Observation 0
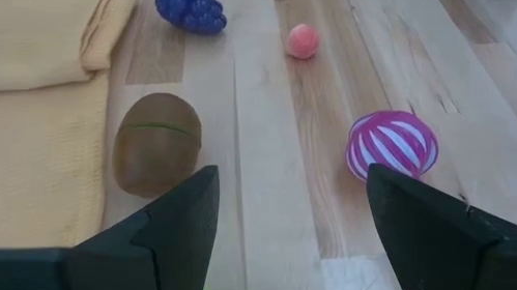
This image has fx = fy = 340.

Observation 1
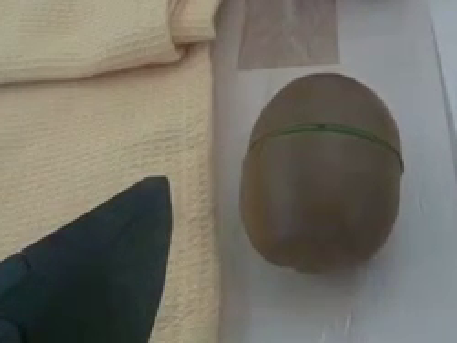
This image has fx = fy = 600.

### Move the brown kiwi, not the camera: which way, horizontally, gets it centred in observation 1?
Left

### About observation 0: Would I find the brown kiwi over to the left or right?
Left

